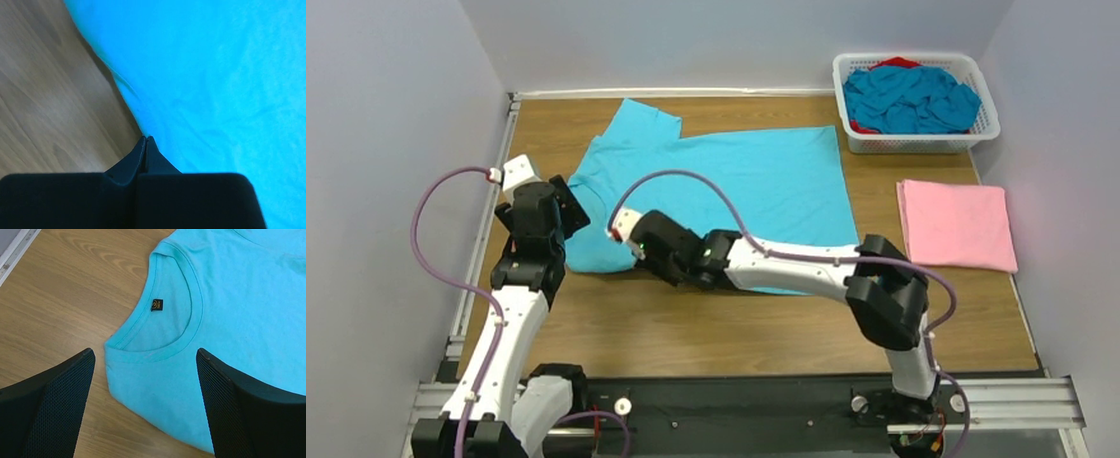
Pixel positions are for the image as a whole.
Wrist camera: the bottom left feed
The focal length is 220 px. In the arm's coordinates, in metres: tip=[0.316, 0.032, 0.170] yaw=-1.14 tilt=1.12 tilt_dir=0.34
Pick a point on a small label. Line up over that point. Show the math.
Small label: at (155, 304)
Spot straight below the gripper: (126, 367)
Error right in the picture ≈ 0.040 m
Error up in the picture ≈ 0.089 m
Picture right, in the arm's axes = (cos(yaw), sin(yaw)) = (cos(-1.14), sin(-1.14)) = (0.418, -0.909)
Picture up, in the arm's axes = (-sin(yaw), cos(yaw)) = (0.909, 0.418)
Move = error right · picture right + error up · picture up = 0.040 · (0.418, -0.909) + 0.089 · (0.909, 0.418) = (0.098, 0.001) m
New position = tip + move = (0.316, 0.032) + (0.098, 0.001) = (0.414, 0.033) m
Length of the move = √(0.098² + 0.001²) = 0.098 m
Lined up to begin with (within 0.02 m)? 0.098 ≥ 0.02, so no
